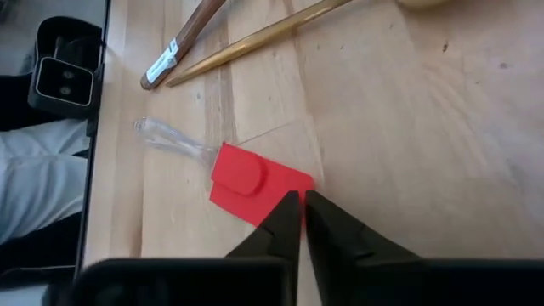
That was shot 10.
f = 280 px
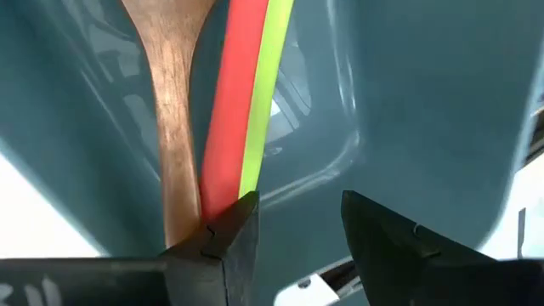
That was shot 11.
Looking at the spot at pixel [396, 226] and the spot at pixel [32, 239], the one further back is the spot at pixel [32, 239].
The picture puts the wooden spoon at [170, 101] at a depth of nine centimetres.
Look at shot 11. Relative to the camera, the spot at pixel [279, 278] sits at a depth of seventeen centimetres.
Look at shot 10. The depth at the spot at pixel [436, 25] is six centimetres.
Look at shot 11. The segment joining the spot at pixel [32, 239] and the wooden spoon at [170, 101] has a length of twelve centimetres.
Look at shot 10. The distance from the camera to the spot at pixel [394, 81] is six centimetres.
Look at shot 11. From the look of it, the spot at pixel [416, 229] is seven centimetres from the camera.
